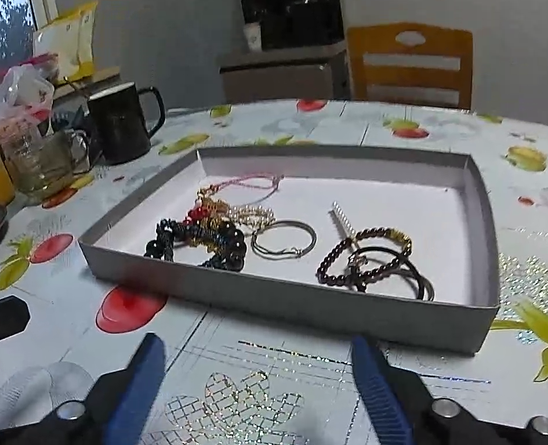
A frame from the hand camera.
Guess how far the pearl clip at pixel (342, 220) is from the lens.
About 0.279 m.
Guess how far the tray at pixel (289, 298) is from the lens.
About 0.188 m.
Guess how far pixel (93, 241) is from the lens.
About 0.271 m.
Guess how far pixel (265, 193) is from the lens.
About 0.346 m.
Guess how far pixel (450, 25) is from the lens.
About 1.072 m.
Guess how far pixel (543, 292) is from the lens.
About 0.187 m.
